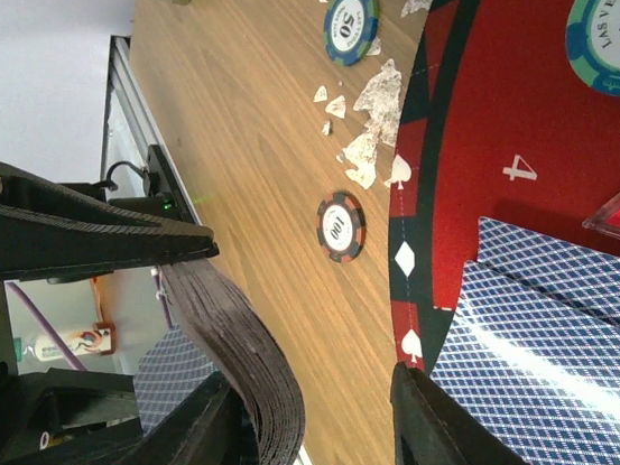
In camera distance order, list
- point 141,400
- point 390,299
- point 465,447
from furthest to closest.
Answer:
point 390,299, point 141,400, point 465,447

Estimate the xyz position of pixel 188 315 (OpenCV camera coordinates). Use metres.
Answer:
(-0.025, 0.017, 0.089)

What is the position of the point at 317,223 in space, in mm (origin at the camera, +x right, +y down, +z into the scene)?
(5, -5, 263)

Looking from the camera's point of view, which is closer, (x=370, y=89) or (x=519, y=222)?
(x=519, y=222)

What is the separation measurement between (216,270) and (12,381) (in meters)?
0.105

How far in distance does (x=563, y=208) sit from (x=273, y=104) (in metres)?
0.201

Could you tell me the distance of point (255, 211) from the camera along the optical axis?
33.3 centimetres

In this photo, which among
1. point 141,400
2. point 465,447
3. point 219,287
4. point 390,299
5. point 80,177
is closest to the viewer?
point 465,447

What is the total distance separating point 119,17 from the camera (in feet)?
1.910

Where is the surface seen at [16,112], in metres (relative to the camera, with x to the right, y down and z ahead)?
(-0.413, -0.169, 0.619)

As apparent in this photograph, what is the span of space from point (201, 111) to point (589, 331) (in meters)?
0.349

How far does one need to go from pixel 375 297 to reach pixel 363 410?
70 mm

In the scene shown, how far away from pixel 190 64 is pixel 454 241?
0.324 m

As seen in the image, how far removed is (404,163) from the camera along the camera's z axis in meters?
0.203

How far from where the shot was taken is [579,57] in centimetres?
12.4

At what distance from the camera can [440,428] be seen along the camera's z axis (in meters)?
0.066

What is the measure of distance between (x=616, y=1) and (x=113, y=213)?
0.500 feet

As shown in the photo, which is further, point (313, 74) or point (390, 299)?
point (313, 74)

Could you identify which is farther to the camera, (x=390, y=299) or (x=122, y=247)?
(x=390, y=299)

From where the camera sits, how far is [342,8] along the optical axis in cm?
22.8

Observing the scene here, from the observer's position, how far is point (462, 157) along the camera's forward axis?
178mm

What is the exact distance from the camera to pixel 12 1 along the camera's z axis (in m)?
0.514

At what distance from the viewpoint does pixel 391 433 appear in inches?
9.17
